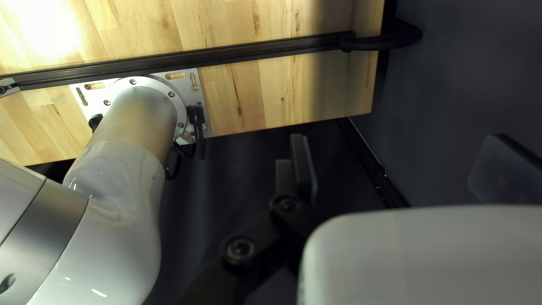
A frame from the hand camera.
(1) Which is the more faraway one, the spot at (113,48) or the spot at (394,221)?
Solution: spot at (113,48)
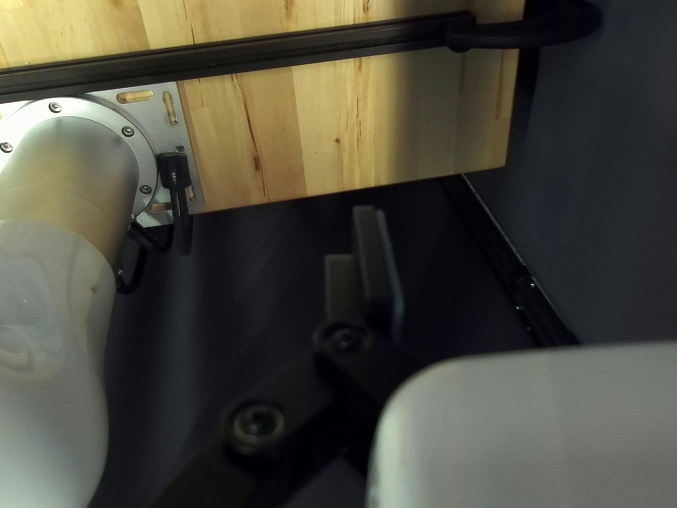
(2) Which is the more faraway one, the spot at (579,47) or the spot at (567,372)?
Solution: spot at (579,47)
